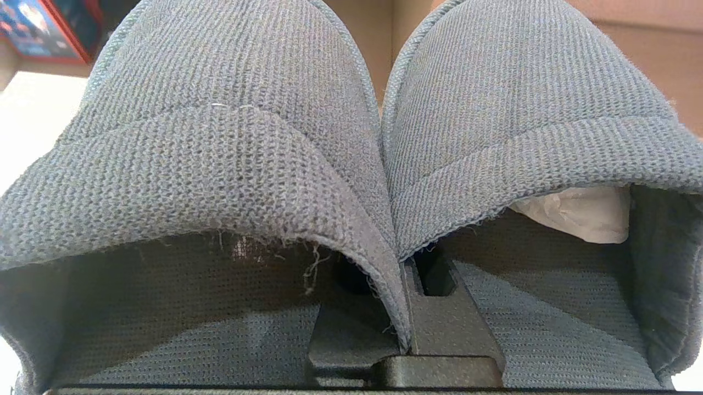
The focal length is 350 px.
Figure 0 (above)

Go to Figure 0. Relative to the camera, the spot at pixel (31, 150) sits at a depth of 725 mm.
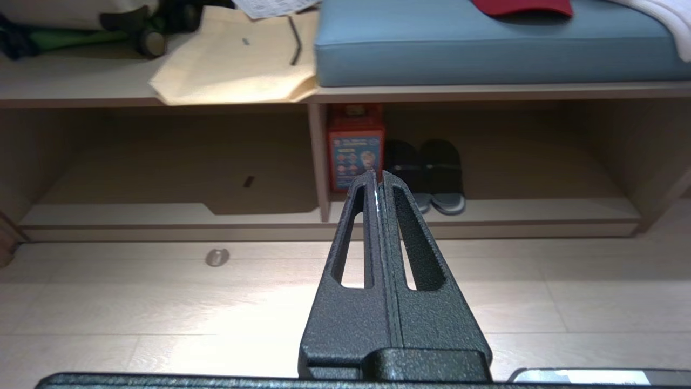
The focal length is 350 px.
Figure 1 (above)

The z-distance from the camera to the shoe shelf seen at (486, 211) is 897 mm.
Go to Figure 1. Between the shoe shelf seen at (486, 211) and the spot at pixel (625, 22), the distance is 463 mm.
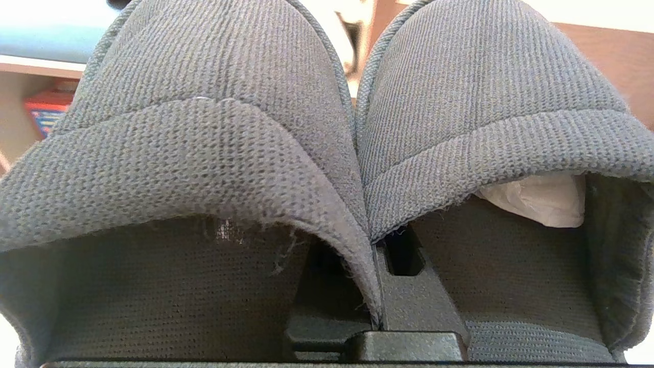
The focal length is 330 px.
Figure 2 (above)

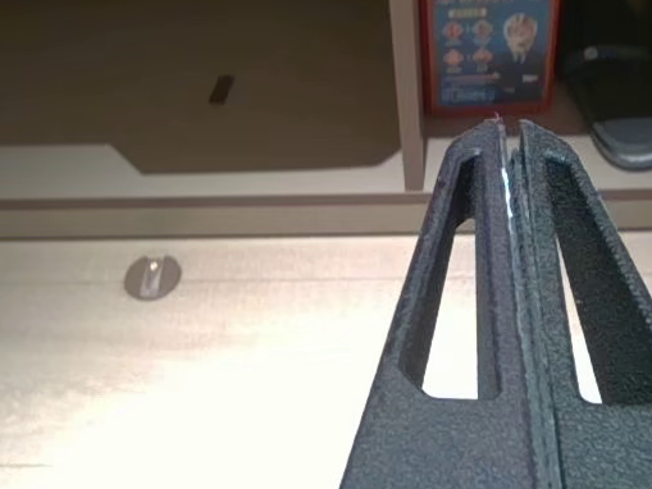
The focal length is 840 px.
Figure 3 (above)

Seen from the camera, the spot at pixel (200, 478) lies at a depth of 785 mm.
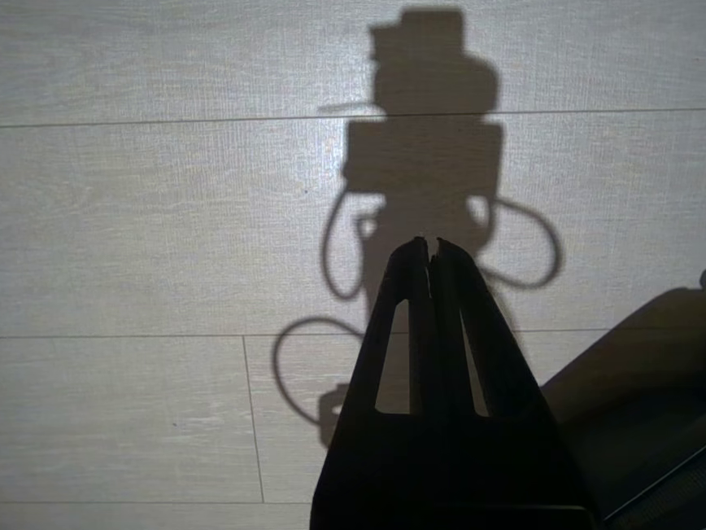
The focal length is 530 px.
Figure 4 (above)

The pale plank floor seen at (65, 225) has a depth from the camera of 495 mm.
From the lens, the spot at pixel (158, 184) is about 477 mm away.
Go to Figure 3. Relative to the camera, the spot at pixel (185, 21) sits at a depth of 1038 mm.
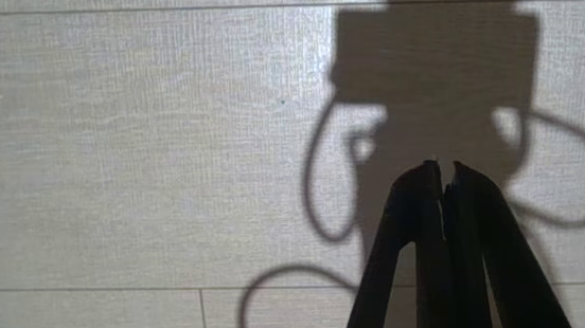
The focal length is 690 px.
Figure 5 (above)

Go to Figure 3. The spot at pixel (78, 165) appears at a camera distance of 930 mm.
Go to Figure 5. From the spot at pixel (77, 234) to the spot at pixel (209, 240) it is 95 mm.
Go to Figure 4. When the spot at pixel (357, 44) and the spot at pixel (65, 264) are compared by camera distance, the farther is the spot at pixel (65, 264).
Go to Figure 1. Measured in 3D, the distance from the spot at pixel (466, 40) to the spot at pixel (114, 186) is 977 mm.
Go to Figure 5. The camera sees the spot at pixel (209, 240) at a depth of 503 mm.
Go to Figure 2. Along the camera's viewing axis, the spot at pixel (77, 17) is 581 mm out.
